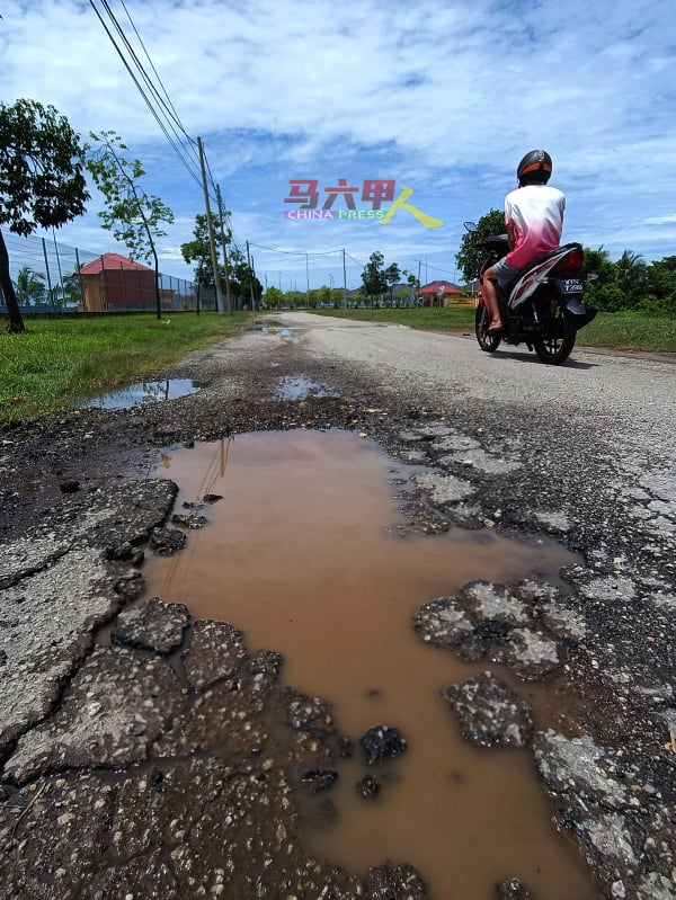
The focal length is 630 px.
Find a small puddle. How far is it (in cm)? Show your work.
Position in the image: (144, 393)
Edge pixels: (82, 404), (199, 384)
Apparent size = √((199 - 82)² + (404 - 384)²) = 119 px
True size ≈ 87.3 cm
Distance from the camera = focal length · true size / apparent size = 630 · 87.3 / 119 = 462.2 cm
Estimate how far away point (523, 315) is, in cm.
558.5
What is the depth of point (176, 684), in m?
1.860
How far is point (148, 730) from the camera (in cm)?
175.3
